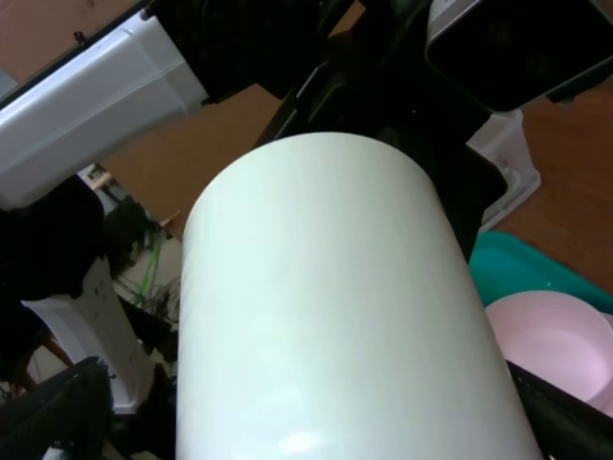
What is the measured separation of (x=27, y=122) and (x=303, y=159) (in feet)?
0.77

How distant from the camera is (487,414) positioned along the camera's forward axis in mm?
62

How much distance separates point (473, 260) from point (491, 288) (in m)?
0.05

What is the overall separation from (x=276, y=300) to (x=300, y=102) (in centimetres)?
10.5

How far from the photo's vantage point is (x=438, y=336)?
0.07 meters

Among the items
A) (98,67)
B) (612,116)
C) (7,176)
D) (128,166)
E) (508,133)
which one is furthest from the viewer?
(128,166)

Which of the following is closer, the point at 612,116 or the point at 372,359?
the point at 372,359

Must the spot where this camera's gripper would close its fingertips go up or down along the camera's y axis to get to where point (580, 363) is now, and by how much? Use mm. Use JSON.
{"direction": "down", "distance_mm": 83}

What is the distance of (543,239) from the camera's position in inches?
19.52

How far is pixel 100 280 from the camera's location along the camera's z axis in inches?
14.51

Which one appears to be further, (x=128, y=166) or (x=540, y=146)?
(x=128, y=166)

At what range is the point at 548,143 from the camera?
23.77 inches

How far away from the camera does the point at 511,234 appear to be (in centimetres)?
52.7

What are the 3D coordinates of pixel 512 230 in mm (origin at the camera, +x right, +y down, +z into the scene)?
(261, 1, 531)

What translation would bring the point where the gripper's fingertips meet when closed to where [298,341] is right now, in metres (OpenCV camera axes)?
(0.001, -0.017, -0.029)

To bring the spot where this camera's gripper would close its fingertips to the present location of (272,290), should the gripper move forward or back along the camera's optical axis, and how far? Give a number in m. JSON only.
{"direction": "back", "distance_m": 0.023}

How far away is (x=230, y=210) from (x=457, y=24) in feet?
0.31

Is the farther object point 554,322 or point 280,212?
point 554,322

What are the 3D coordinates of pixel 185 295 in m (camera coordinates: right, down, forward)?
(-0.026, 0.014, 0.089)

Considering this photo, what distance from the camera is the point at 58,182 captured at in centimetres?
27.2

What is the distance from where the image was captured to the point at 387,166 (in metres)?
0.09

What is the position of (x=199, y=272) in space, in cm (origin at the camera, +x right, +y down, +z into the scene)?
(-2.2, 0.9, 8.5)

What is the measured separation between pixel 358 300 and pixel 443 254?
0.081 ft

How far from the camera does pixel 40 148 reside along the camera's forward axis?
25.3 centimetres

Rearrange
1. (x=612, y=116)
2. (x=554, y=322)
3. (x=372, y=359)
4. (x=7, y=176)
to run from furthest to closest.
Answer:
(x=612, y=116), (x=554, y=322), (x=7, y=176), (x=372, y=359)

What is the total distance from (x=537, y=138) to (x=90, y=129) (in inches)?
24.12

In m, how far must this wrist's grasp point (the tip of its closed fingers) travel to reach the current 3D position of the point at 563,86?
0.12
